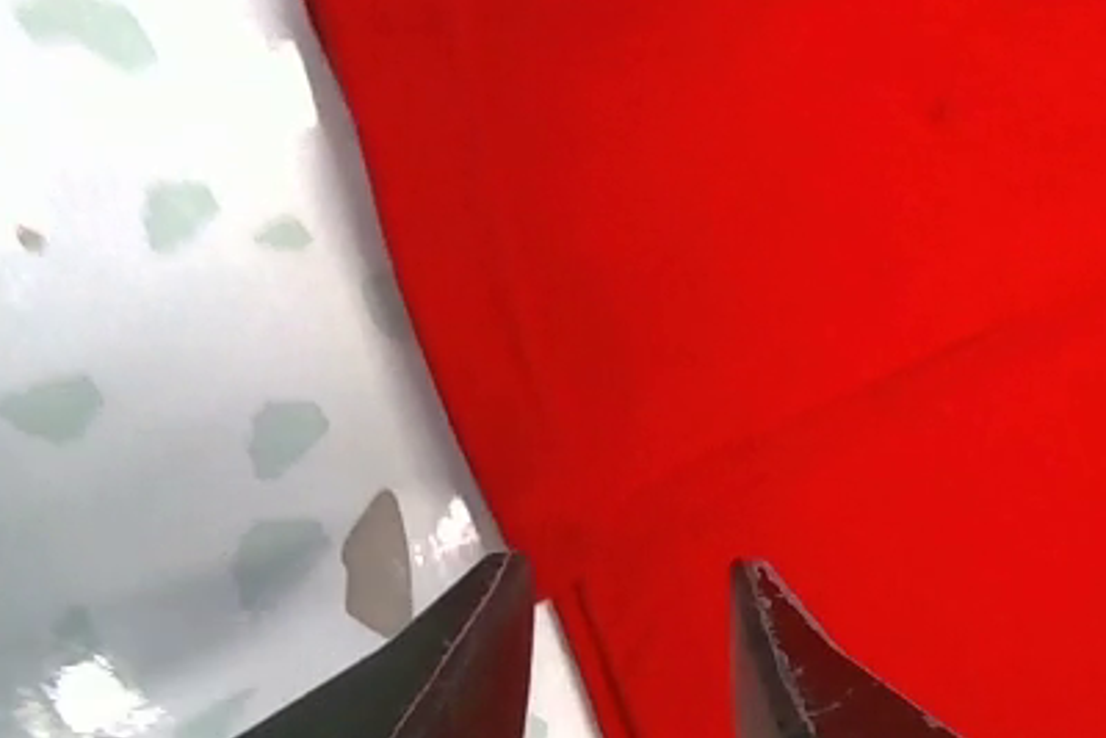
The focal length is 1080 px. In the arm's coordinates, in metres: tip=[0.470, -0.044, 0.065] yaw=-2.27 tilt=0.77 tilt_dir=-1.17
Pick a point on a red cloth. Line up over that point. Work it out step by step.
Red cloth: at (991, 211)
Where the gripper would land: (522, 488)
Gap right in the picture ≈ 0.104 m
Gap up in the picture ≈ 0.049 m
Picture right, in the arm's axes = (cos(yaw), sin(yaw)) = (cos(-2.27), sin(-2.27)) = (-0.644, -0.765)
Picture up, in the arm's axes = (-sin(yaw), cos(yaw)) = (0.765, -0.644)
Move = gap right × picture right + gap up × picture up = 0.104 × (-0.644, -0.765) + 0.049 × (0.765, -0.644) = (-0.029, -0.111) m
Target = tip + move = (0.470, -0.044) + (-0.029, -0.111) = (0.441, -0.155) m
Distance to move = √((-0.029)² + (-0.111)²) = 0.115 m
Lined up before moving (within 0.02 m)? 0.115 ≥ 0.02, so no
